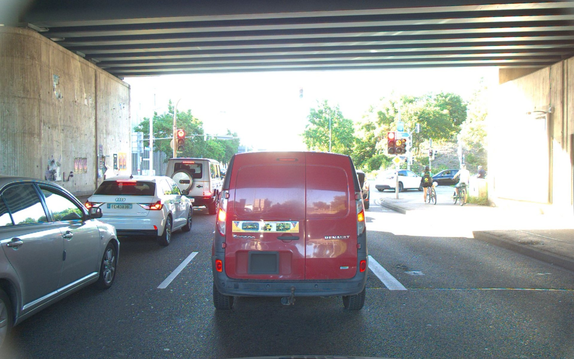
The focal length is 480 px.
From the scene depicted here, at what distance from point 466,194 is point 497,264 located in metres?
12.0

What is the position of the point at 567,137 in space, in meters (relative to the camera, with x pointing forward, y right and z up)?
(14.61, 8.35, 1.14)

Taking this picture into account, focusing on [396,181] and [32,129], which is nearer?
[32,129]

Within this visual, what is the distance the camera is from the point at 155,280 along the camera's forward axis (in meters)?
6.91

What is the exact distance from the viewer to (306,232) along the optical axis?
506cm

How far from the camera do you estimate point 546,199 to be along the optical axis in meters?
15.4

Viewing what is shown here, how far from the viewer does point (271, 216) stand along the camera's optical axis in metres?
5.03

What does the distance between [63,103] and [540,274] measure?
41.5ft

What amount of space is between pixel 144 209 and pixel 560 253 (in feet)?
26.1

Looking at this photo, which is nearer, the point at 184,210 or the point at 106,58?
the point at 184,210

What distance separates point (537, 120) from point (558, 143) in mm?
1283

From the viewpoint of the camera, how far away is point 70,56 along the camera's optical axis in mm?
14298

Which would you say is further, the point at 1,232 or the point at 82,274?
the point at 82,274

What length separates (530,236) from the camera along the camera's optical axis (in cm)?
1080

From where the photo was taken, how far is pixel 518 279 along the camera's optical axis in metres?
7.24

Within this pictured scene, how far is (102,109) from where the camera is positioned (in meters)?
16.9

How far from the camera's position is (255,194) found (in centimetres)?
509

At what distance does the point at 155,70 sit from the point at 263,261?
1518 centimetres

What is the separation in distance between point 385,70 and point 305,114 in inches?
2248

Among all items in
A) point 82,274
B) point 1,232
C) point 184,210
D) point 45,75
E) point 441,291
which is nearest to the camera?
point 1,232

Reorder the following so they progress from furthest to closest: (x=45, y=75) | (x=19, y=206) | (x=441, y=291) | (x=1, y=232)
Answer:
1. (x=45, y=75)
2. (x=441, y=291)
3. (x=19, y=206)
4. (x=1, y=232)

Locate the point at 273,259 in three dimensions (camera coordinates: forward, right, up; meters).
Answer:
(5.06, -0.19, -0.83)

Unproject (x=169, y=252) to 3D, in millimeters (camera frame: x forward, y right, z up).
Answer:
(9427, -2378, -1410)
